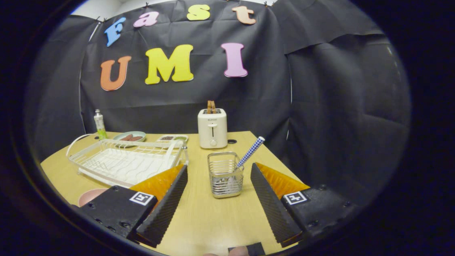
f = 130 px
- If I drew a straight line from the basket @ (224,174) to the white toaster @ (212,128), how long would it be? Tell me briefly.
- The estimated distance from the white toaster @ (212,128) to the basket @ (224,174) is 298 mm.
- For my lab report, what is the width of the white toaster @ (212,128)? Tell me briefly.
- The white toaster @ (212,128) is approximately 118 mm in width.
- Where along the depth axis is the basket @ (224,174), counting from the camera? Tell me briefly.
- The distance between the lens and the basket @ (224,174) is 234 mm.
